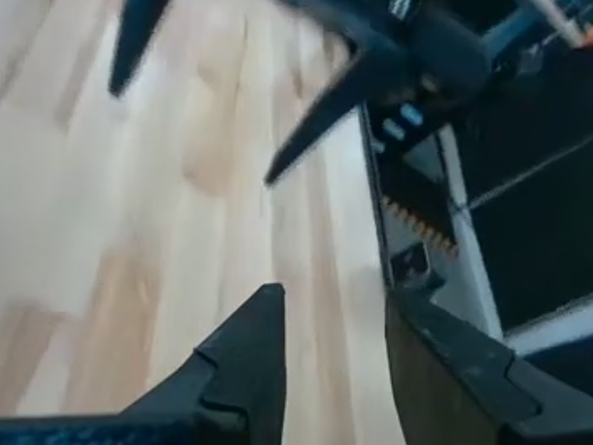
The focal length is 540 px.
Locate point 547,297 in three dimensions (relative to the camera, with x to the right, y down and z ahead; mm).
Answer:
(1135, 339, 2442)

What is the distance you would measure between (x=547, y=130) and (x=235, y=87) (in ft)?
8.82

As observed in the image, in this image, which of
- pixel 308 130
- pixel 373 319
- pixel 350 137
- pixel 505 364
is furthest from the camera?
pixel 350 137

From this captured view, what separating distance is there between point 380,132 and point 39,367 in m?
0.74

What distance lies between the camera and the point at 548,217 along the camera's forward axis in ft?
8.55

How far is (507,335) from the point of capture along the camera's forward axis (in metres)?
2.50

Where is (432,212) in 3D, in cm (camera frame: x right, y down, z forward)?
(71.5, -5.3, 284.7)

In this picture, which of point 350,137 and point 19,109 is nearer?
point 19,109

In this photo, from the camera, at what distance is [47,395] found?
0.884ft

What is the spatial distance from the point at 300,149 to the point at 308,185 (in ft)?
0.96

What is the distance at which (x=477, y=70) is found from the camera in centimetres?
22.4

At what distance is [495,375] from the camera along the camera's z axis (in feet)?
0.23

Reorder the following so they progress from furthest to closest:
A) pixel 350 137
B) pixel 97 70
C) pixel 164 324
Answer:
1. pixel 350 137
2. pixel 97 70
3. pixel 164 324

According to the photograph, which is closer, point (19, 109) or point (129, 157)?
point (19, 109)

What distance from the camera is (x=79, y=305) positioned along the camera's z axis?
306 mm

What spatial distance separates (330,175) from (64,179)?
0.29 m

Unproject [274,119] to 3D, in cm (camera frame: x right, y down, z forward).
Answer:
(-2.3, -10.6, 55.4)

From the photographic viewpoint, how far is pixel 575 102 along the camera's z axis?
2.75 m

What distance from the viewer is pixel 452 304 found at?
2.48 metres

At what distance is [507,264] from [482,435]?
280.6 cm

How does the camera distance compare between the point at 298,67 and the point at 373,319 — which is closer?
the point at 373,319

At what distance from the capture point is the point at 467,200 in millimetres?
3030

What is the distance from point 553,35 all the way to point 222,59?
2263mm
